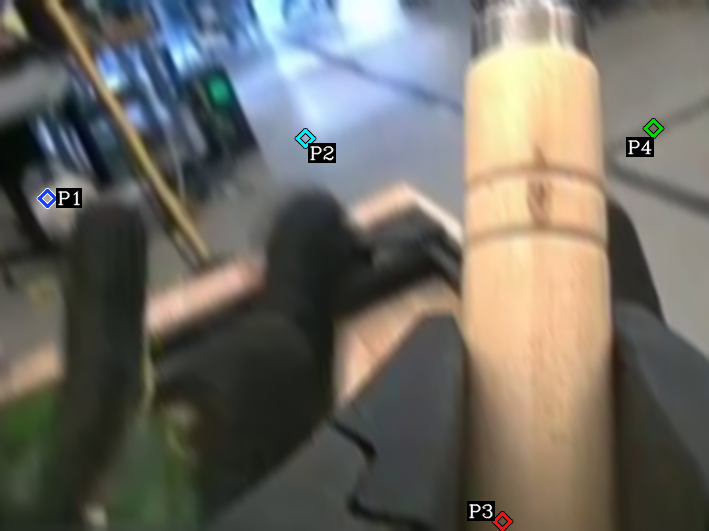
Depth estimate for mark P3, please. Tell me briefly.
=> 0.09m from the camera.
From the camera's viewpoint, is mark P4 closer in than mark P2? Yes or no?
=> Yes
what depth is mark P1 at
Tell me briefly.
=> About 3.86m from the camera.
